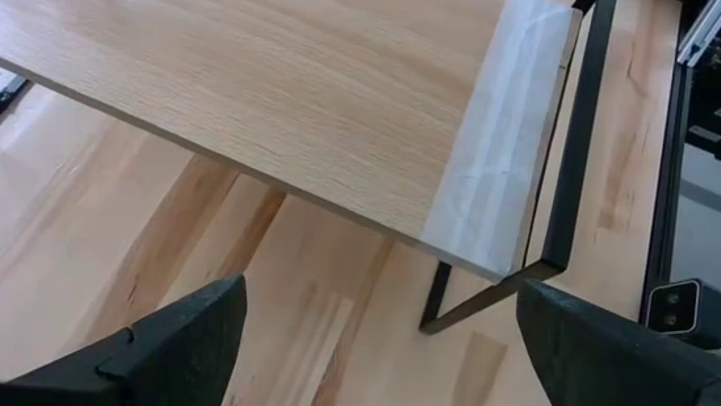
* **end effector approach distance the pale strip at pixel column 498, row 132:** 13.5 cm.
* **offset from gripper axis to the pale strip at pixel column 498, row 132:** Right 6.9 cm / up 2.5 cm.
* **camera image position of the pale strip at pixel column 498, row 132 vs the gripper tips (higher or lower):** Higher.
